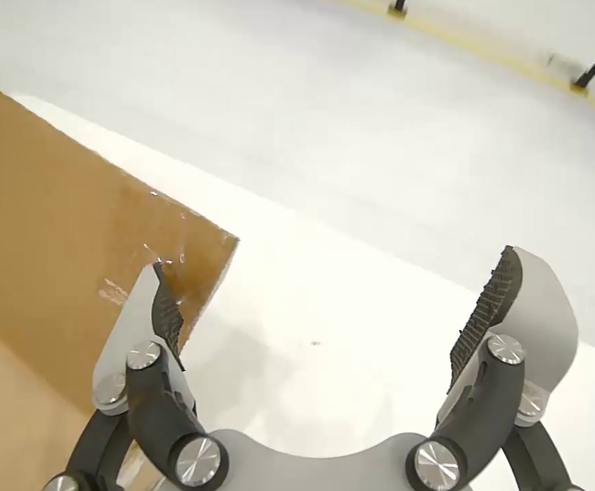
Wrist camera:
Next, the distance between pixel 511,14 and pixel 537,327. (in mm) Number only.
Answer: 2756
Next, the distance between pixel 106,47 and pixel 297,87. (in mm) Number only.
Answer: 935
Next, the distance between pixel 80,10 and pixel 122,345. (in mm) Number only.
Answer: 2392
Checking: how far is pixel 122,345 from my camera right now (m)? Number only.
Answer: 0.097
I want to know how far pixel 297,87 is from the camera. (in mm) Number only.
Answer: 1626
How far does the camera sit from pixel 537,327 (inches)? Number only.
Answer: 2.7
